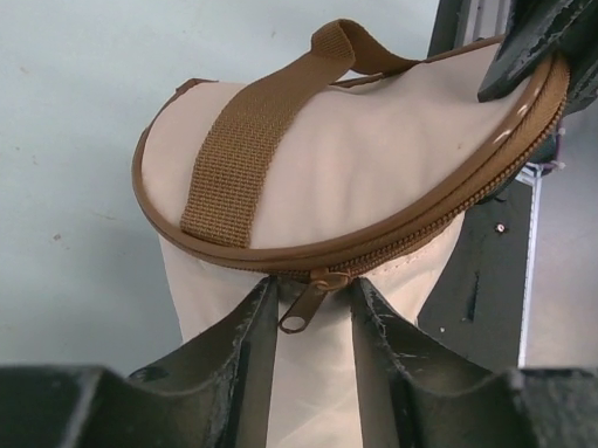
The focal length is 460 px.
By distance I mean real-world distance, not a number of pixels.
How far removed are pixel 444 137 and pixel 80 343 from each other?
283 mm

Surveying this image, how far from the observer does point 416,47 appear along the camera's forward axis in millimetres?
504

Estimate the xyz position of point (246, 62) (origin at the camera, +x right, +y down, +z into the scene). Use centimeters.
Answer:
(-4.8, -14.8, 42.2)

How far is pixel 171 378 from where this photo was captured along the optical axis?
0.070 meters

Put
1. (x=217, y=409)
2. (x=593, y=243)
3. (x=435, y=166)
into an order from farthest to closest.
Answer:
(x=593, y=243) → (x=435, y=166) → (x=217, y=409)

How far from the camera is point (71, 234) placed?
1.084 ft

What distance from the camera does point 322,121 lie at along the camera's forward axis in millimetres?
150

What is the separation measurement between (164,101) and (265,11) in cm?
14.4

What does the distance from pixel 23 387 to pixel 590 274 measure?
571 millimetres

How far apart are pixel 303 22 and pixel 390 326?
424 millimetres

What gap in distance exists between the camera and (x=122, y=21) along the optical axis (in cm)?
39.2

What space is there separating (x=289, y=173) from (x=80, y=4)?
34.1 centimetres

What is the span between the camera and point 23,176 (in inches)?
13.05

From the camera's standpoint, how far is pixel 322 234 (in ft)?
0.443

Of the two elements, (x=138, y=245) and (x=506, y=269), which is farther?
(x=506, y=269)

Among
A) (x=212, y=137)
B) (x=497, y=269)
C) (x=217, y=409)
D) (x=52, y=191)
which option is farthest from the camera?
(x=497, y=269)

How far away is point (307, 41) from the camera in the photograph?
0.453m

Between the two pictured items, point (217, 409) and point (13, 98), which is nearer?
point (217, 409)

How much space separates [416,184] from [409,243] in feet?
0.056

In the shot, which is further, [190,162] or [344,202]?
[190,162]

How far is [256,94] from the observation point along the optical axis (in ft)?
0.530

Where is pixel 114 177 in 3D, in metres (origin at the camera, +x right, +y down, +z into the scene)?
(-0.140, -0.035, 0.353)

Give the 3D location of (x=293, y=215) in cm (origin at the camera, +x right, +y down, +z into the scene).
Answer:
(-0.2, -0.2, 14.0)
